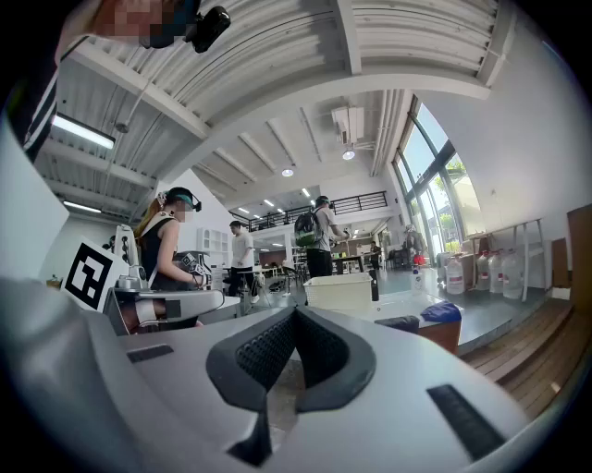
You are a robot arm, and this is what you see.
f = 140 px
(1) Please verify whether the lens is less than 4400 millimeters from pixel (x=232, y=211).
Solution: no
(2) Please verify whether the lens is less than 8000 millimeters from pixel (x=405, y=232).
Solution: yes
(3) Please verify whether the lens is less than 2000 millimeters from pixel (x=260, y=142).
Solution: no
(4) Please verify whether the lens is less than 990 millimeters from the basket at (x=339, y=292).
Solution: yes
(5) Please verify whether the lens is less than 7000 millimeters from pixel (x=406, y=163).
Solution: yes
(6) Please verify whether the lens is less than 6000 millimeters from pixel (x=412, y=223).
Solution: yes
